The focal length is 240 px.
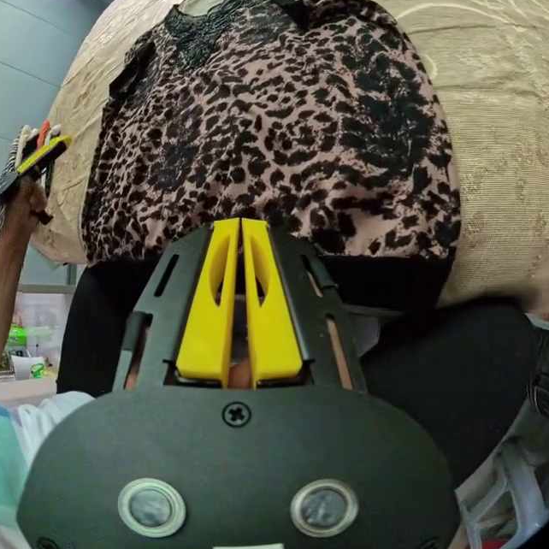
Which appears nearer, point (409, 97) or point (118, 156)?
point (409, 97)

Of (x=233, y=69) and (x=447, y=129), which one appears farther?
(x=233, y=69)

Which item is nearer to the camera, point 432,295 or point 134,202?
point 432,295

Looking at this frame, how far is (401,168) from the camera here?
0.731ft

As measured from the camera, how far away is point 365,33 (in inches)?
8.58

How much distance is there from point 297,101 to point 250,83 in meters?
0.10

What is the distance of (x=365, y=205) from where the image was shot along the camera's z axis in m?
0.24

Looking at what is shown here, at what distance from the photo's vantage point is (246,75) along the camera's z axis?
30.2cm

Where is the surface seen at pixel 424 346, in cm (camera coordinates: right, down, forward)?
(18.8, 9.5, 26.5)

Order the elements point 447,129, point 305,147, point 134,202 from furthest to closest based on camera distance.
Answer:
point 134,202
point 305,147
point 447,129

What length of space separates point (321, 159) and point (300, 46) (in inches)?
8.52

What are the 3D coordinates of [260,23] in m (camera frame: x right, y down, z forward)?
(-0.009, -0.480, 0.294)

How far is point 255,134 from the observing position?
28.8 cm

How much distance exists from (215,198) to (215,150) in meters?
0.08

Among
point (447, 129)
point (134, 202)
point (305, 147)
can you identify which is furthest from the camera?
point (134, 202)

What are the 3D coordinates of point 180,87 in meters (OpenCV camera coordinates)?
(-0.185, -0.377, 0.361)

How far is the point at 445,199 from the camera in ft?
0.64

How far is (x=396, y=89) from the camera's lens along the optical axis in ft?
0.68

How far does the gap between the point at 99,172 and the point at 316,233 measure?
0.56 metres

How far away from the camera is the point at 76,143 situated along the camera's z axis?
0.56 metres

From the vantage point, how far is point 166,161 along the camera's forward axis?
1.187 feet

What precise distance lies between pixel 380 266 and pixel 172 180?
33.8 cm

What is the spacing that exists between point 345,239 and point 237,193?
14.6cm
